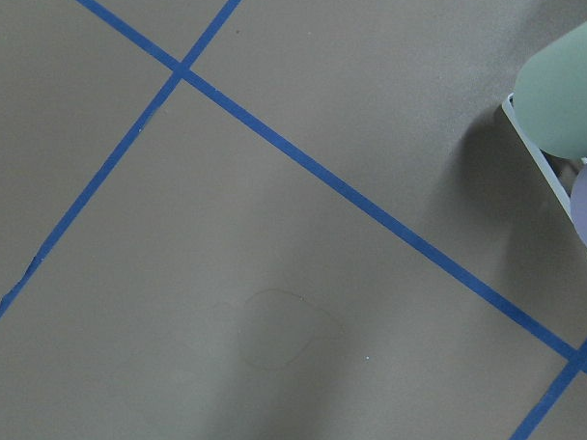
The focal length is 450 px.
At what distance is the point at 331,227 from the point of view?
0.365m

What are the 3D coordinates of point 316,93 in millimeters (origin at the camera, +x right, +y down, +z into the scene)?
(19, -107, 374)

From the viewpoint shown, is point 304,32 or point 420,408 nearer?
point 420,408

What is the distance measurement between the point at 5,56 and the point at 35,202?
0.469ft

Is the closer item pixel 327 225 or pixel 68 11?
pixel 327 225

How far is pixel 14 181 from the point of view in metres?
0.405

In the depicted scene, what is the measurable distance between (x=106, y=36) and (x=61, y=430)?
349mm

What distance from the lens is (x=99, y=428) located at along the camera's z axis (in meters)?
0.378

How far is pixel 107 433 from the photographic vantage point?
0.377 meters

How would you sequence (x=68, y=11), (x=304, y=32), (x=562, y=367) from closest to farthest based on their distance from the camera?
(x=562, y=367)
(x=304, y=32)
(x=68, y=11)

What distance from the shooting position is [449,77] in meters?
0.360

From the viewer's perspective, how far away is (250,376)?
14.37 inches

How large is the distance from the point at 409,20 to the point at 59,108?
0.318 meters

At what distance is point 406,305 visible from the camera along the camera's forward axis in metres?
0.352

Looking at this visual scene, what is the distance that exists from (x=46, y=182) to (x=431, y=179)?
335mm

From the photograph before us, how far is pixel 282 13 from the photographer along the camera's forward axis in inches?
15.09

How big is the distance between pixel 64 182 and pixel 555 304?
42.0cm

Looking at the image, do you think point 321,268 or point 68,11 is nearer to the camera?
point 321,268

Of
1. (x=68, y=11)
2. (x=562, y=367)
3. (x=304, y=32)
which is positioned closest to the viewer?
(x=562, y=367)

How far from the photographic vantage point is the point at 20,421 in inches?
15.28

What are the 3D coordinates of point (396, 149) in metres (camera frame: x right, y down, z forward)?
(0.084, -0.058, 0.362)

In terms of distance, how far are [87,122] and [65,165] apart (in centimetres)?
4.4

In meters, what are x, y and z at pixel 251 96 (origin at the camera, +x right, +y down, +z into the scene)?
(-0.036, -0.107, 0.382)
